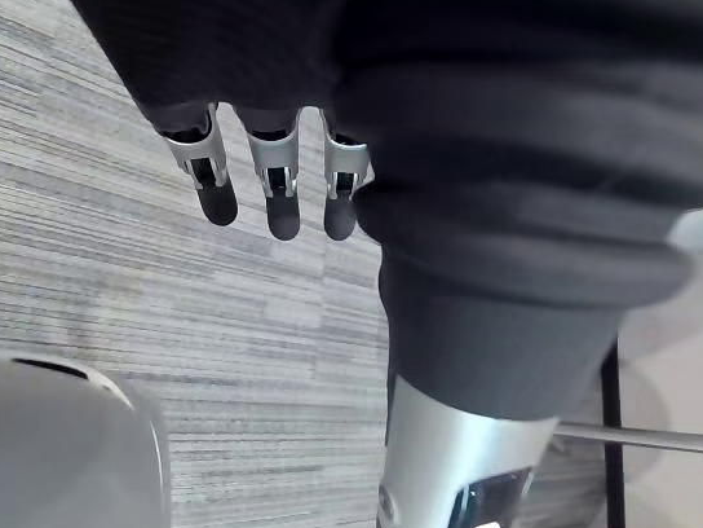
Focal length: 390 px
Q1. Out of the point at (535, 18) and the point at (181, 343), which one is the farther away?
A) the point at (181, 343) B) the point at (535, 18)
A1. A)

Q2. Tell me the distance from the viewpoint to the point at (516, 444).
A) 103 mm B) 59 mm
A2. B)

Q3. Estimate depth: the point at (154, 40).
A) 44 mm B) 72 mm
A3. B)

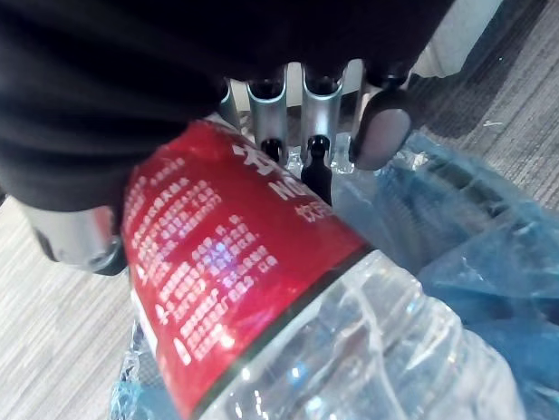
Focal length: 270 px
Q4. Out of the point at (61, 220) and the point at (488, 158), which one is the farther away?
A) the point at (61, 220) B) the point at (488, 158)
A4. B)

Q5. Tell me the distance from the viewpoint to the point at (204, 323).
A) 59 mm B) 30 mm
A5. A)

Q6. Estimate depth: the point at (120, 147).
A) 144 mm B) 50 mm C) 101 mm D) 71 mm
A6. D)

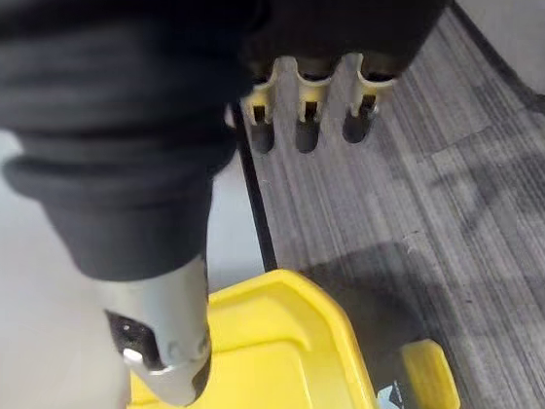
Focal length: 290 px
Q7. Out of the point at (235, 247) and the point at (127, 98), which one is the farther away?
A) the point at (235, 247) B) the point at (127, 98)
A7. A)

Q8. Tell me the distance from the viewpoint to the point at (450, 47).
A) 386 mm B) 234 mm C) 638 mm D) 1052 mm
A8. C)

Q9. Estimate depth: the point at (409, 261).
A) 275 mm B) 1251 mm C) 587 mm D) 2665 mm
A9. C)

